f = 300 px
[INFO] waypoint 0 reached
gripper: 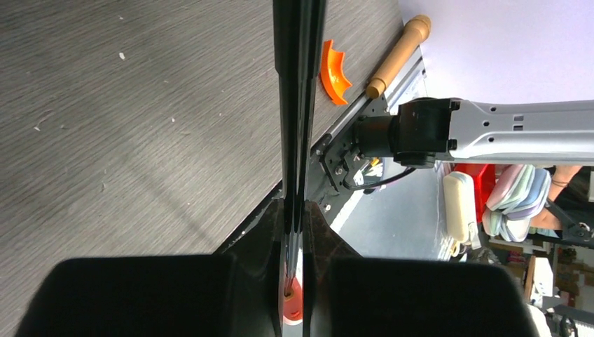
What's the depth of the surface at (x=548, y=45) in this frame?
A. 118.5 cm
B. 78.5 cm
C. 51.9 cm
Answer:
C.
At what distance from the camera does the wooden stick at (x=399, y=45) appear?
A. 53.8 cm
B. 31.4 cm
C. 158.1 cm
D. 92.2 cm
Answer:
A.
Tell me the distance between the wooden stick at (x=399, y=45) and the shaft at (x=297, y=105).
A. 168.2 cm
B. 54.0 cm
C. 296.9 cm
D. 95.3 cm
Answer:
B.
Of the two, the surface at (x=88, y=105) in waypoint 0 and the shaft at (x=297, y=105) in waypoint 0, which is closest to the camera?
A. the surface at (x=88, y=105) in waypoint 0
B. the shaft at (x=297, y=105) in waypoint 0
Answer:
B.
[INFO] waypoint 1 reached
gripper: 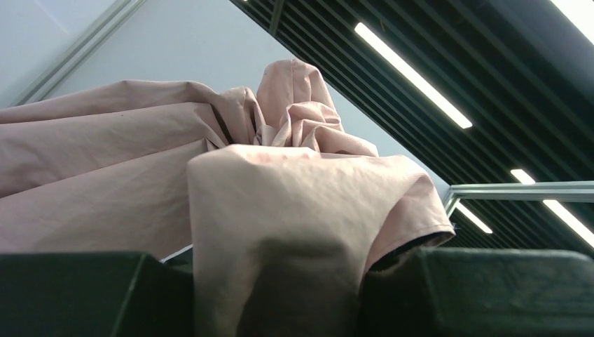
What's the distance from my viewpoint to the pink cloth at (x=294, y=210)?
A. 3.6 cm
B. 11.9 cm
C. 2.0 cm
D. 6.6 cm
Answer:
D.
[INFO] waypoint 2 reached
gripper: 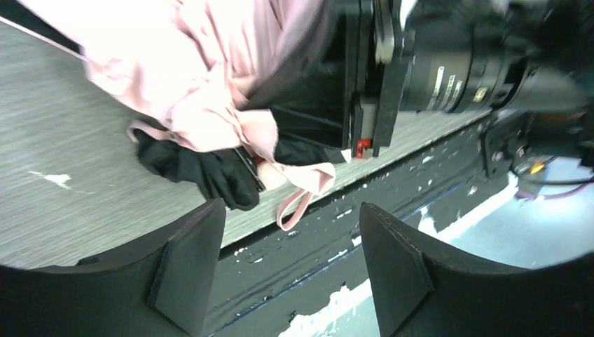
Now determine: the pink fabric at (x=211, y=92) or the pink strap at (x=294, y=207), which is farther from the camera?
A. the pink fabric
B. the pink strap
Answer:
B.
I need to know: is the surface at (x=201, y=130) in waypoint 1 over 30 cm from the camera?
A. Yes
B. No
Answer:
B.
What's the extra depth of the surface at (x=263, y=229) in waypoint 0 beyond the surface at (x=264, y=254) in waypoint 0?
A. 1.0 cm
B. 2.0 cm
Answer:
B.
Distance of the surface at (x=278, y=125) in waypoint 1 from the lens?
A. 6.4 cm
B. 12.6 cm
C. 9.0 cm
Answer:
B.
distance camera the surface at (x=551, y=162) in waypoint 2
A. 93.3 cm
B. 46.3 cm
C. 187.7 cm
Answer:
B.
